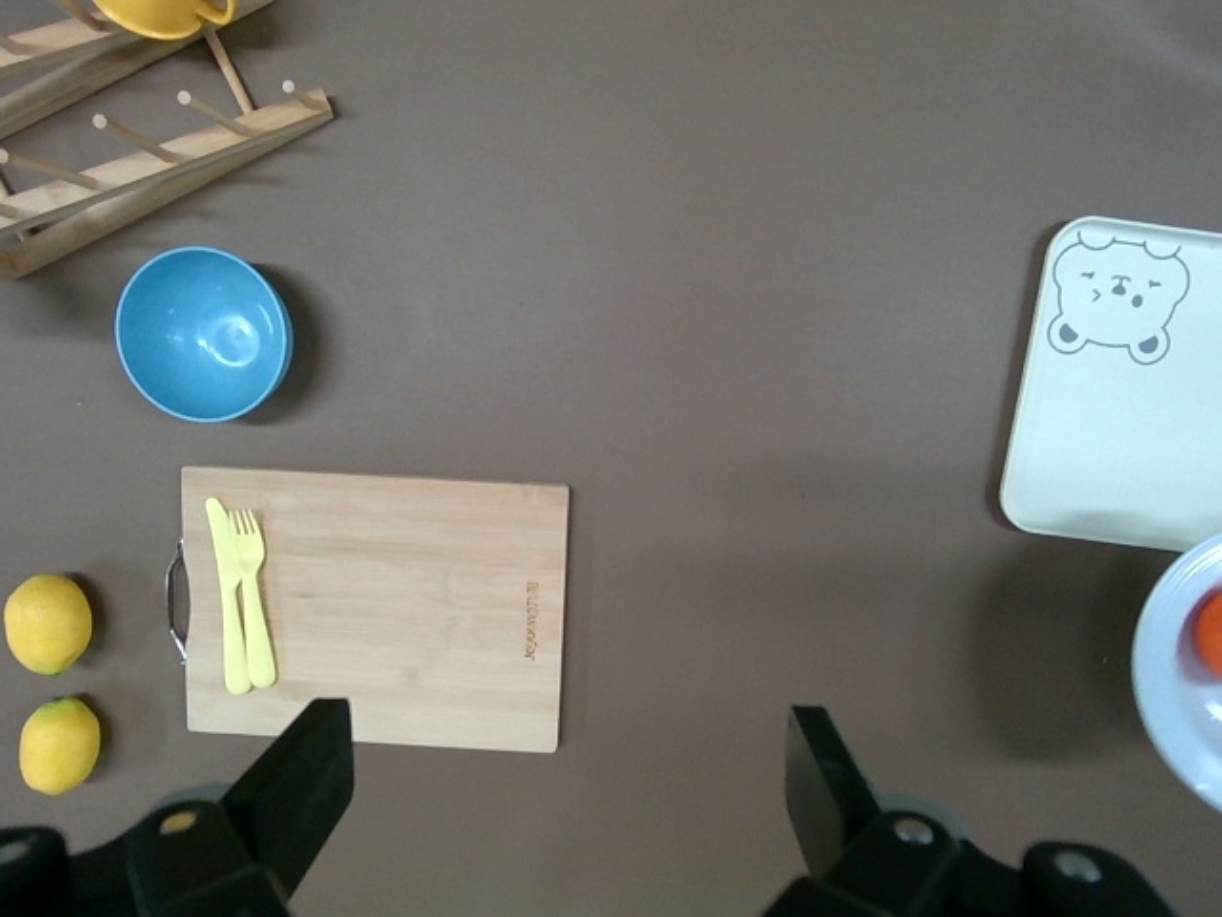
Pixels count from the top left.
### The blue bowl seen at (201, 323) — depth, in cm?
60.3 centimeters

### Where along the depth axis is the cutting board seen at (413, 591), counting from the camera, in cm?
63.7 centimeters

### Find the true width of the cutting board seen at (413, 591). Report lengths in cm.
32.3 centimeters

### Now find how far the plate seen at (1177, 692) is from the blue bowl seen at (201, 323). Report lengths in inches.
31.5 inches

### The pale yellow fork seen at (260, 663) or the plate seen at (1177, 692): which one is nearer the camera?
the plate

